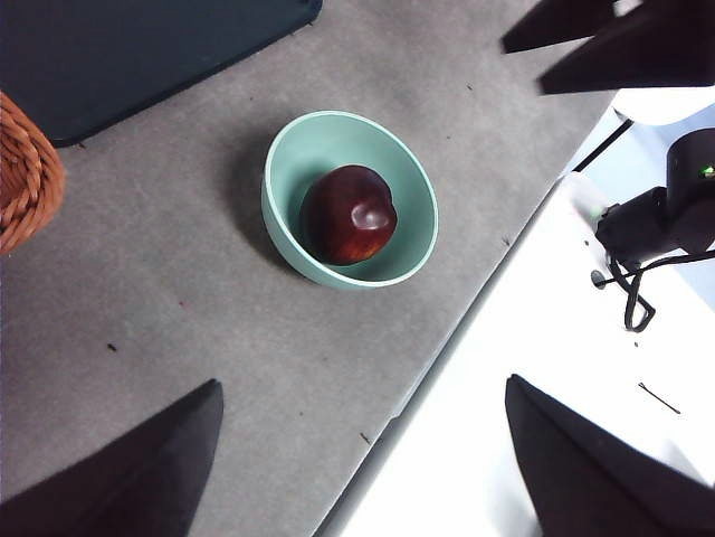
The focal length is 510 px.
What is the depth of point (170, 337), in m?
0.289
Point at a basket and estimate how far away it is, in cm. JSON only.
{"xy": [30, 167], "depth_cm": 22.6}
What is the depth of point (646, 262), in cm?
49.0
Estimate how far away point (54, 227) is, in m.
0.279
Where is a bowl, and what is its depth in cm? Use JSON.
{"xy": [318, 142], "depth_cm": 34.6}
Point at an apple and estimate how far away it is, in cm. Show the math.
Position in the image: (349, 215)
Endpoints: (335, 170), (357, 260)
Size in pixels = sqrt((357 - 335)**2 + (260 - 170)**2) = 93 px
True size ~ 5.9 cm
Depth = focal length * true size / size in pixels = 510 * 5.9 / 93 = 32.4 cm
